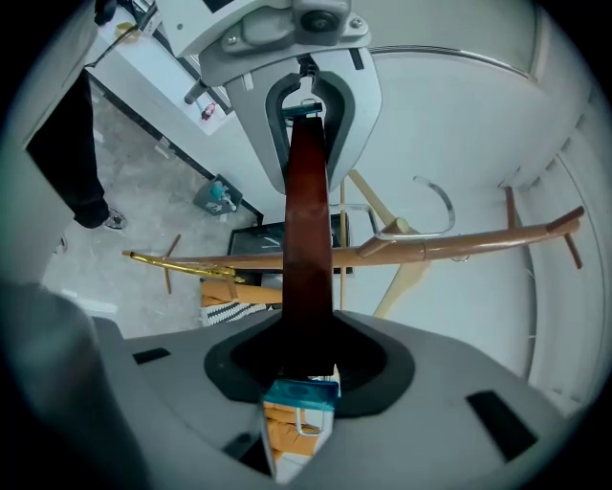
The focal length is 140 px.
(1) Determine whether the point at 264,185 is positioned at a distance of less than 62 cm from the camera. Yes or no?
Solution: No
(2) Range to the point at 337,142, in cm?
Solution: The z-distance from the camera to the point at 337,142 is 9.2 cm.
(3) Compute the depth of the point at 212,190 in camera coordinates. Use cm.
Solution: The point at 212,190 lies at roughly 87.9 cm from the camera.
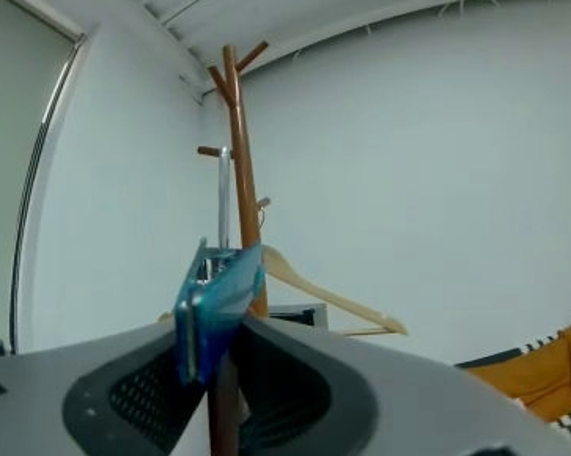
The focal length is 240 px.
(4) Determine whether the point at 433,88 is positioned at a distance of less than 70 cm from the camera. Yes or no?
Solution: No
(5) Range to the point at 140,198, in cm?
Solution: The z-distance from the camera to the point at 140,198 is 100.8 cm.
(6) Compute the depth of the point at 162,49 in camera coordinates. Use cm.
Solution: The point at 162,49 lies at roughly 121.5 cm from the camera.
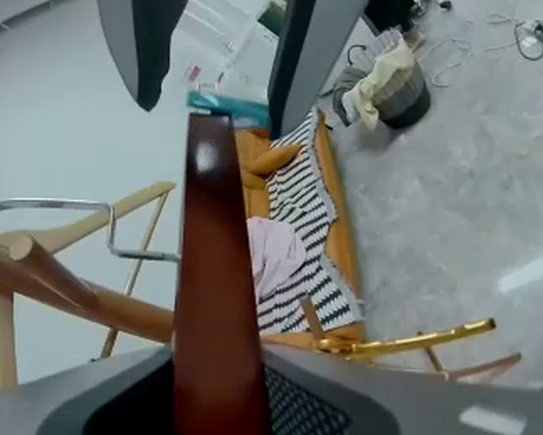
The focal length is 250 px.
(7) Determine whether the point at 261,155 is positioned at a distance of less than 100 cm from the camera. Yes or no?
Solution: No
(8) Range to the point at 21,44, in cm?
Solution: The z-distance from the camera to the point at 21,44 is 103.5 cm.
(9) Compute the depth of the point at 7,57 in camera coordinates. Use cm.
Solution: The point at 7,57 lies at roughly 93.8 cm from the camera.
